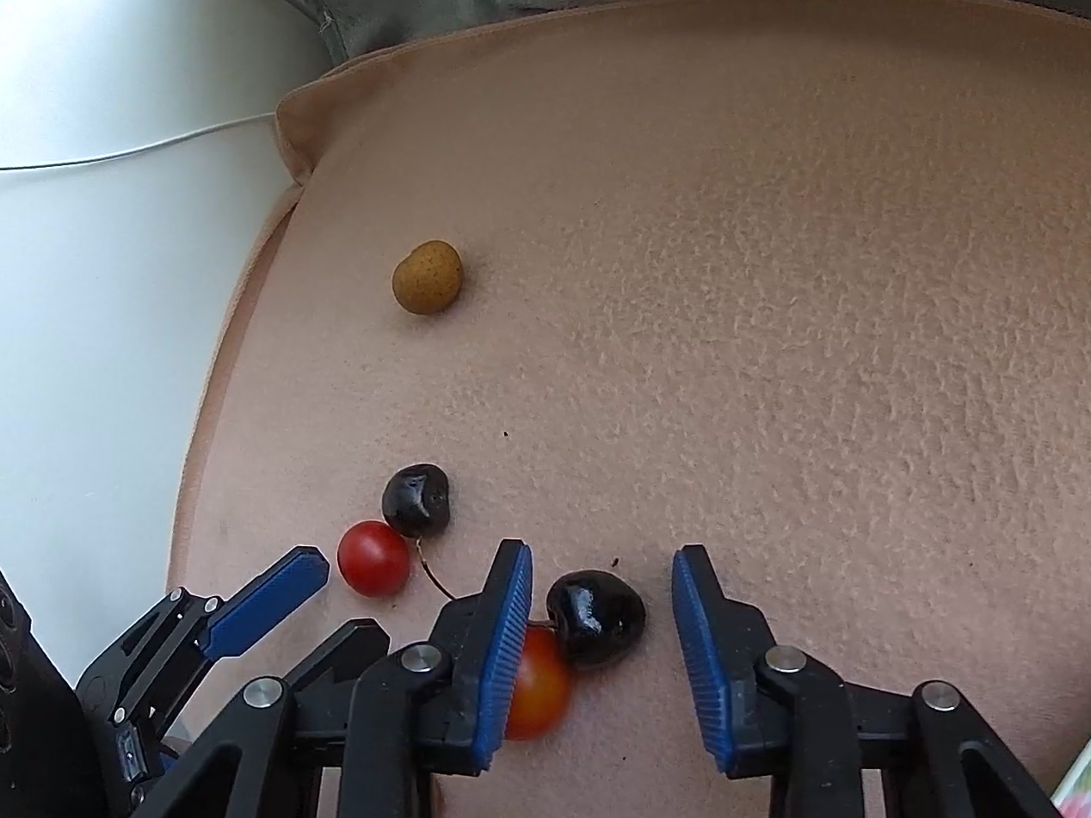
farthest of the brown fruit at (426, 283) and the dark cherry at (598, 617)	the brown fruit
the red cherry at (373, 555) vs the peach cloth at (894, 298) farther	the red cherry
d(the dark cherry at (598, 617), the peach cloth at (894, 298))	10.8 centimetres
